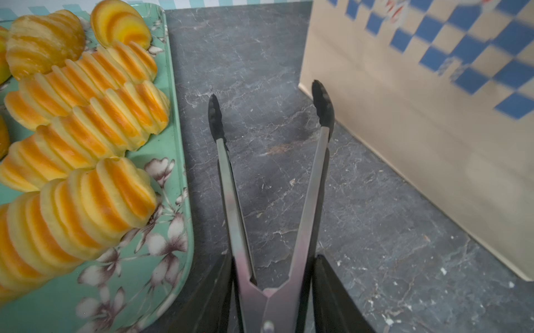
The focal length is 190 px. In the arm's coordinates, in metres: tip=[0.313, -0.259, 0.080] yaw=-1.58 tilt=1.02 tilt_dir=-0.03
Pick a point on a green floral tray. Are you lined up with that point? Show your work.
Green floral tray: at (119, 290)
Going straight down, the gripper lands at: (265, 275)
Gap right in the picture ≈ -0.113 m
Gap up in the picture ≈ -0.010 m
Picture right, in the arm's axes = (cos(yaw), sin(yaw)) = (cos(-1.58), sin(-1.58)) = (-0.009, -1.000)
Picture up, in the arm's axes = (-sin(yaw), cos(yaw)) = (1.000, -0.009)
Move = gap right × picture right + gap up × picture up = -0.113 × (-0.009, -1.000) + (-0.010) × (1.000, -0.009) = (-0.009, 0.113) m
Goal = tip + move = (0.313, -0.259) + (-0.009, 0.113) = (0.304, -0.146) m
Length of the move = √((-0.009)² + 0.113²) = 0.113 m
Lined up (within 0.02 m)? 0.113 ≥ 0.02, so no
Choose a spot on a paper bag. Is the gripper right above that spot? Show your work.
Paper bag: at (423, 68)
Going straight down, the gripper lands at: (265, 275)
Gap right in the picture ≈ 0.118 m
Gap up in the picture ≈ 0.123 m
Picture right, in the arm's axes = (cos(yaw), sin(yaw)) = (cos(-1.58), sin(-1.58)) = (-0.009, -1.000)
Picture up, in the arm's axes = (-sin(yaw), cos(yaw)) = (1.000, -0.009)
Move = gap right × picture right + gap up × picture up = 0.118 × (-0.009, -1.000) + 0.123 × (1.000, -0.009) = (0.122, -0.119) m
Goal = tip + move = (0.313, -0.259) + (0.122, -0.119) = (0.435, -0.378) m
Length of the move = √(0.122² + (-0.119)²) = 0.170 m
Lined up (within 0.02 m)? 0.170 ≥ 0.02, so no
